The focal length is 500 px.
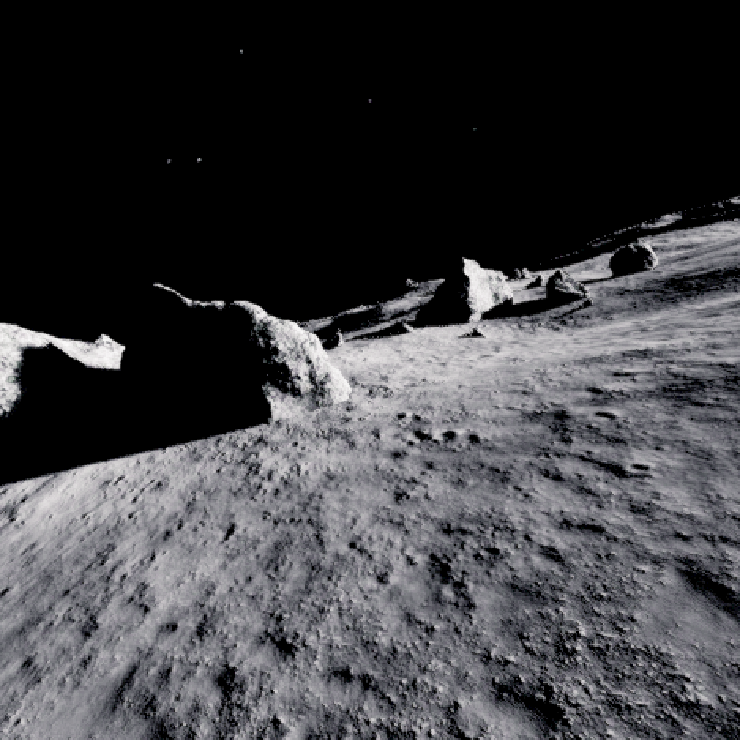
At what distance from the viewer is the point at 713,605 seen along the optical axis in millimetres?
6798

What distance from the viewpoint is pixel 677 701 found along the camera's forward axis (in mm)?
5548

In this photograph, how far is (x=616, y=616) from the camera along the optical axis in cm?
702

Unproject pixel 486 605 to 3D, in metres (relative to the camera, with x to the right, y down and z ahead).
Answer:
(1.84, 3.76, 7.91)

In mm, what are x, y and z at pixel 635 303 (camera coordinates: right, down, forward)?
(25702, -6202, 51607)

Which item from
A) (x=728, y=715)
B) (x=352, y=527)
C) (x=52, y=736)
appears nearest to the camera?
(x=728, y=715)

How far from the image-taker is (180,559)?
472 inches

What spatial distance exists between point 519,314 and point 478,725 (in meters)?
59.0

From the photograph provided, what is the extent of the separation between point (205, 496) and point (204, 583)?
540cm

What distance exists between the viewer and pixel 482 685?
6375mm

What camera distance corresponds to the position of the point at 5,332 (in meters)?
22.1

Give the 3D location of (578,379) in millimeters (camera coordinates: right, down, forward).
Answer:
(7834, 452, 19692)

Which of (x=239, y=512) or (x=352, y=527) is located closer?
(x=352, y=527)

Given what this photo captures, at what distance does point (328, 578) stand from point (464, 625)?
3190mm

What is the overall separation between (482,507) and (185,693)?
270 inches

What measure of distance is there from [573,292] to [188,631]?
61003 millimetres

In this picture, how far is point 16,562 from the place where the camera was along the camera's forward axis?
1366 centimetres

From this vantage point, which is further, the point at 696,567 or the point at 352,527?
the point at 352,527

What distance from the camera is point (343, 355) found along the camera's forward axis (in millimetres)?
42710

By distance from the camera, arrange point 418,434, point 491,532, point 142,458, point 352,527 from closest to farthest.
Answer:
point 491,532
point 352,527
point 418,434
point 142,458

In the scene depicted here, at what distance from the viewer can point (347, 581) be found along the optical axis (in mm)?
9542

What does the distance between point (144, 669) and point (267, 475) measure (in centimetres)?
845

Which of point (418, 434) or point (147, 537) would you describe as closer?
point (147, 537)
